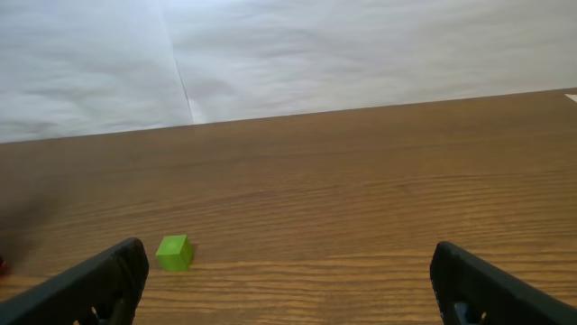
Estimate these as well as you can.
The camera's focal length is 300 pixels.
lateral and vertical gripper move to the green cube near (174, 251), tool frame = left: 12 cm and down: 16 cm
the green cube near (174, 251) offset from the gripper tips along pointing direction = 16 cm
